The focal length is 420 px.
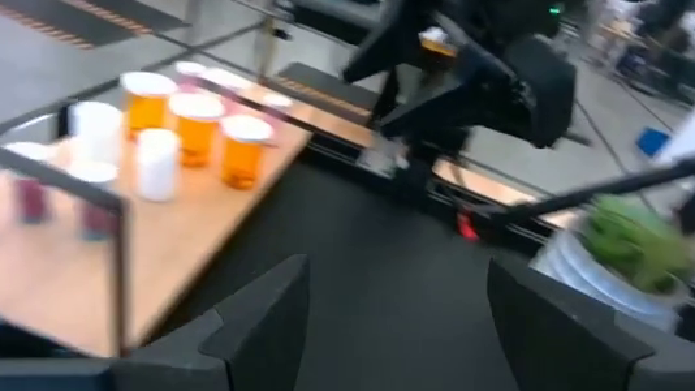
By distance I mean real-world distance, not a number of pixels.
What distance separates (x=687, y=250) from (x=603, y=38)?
18.329ft

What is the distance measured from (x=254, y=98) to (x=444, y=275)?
42.9cm

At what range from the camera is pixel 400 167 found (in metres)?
0.620

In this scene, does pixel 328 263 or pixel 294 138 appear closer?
pixel 328 263

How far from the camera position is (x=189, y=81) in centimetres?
51.1

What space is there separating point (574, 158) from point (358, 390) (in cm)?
368.6

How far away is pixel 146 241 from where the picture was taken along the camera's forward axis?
0.360 metres

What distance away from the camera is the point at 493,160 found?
2945 mm

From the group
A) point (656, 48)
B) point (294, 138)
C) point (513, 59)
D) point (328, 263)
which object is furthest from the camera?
point (656, 48)

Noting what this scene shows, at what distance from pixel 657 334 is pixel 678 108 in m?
5.895

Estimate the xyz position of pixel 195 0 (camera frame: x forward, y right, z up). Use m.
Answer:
(3.673, -1.305, 1.677)

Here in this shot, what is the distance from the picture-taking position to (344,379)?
0.363 m

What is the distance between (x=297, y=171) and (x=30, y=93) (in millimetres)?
2005

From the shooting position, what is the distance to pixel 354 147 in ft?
2.195

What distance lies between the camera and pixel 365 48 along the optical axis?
0.990 ft

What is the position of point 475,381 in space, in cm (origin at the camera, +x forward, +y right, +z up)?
(40.1, 12.4, -18.0)

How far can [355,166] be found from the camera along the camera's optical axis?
62.2 cm

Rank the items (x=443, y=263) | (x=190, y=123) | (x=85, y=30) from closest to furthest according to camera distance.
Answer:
1. (x=190, y=123)
2. (x=443, y=263)
3. (x=85, y=30)

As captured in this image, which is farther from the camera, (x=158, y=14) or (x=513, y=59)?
(x=158, y=14)

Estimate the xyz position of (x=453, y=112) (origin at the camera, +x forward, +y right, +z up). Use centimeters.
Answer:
(26.2, 6.6, 5.2)

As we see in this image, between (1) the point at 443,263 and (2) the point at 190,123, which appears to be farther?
(1) the point at 443,263

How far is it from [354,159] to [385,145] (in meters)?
0.079

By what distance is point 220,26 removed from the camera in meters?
3.353
